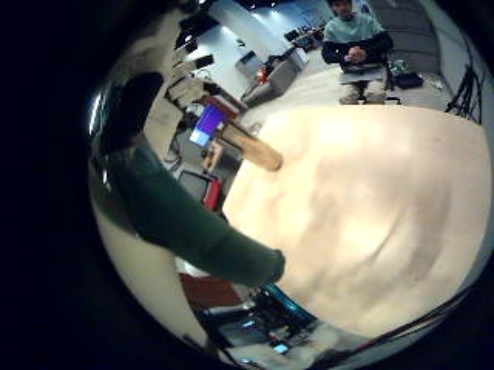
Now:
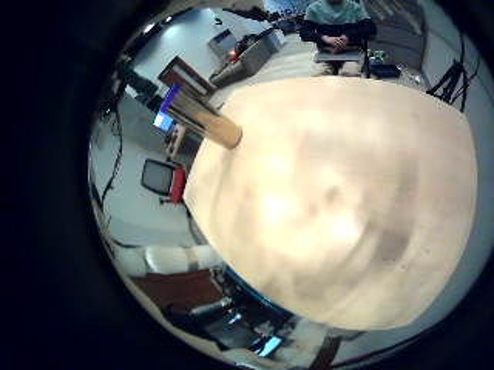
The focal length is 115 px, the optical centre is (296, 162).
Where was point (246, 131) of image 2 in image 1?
[285, 157]
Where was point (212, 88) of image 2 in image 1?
[244, 108]
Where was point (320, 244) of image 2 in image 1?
[350, 257]
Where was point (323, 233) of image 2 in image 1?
[353, 249]
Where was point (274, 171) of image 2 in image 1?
[313, 195]
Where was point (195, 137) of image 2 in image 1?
[232, 155]
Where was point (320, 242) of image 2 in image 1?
[350, 256]
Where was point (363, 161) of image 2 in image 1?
[390, 188]
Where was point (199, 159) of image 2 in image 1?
[242, 179]
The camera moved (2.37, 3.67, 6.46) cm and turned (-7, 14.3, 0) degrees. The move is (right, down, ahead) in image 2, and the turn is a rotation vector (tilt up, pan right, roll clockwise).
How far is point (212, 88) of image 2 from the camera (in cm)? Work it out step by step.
Same point in image 1: (244, 108)
Lens distortion: too large to triangulate
Depth by eye ≈ 267.1 cm
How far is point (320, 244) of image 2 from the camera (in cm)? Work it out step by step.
Same point in image 1: (350, 257)
Lens distortion: too large to triangulate
Depth by eye ≈ 21.6 cm
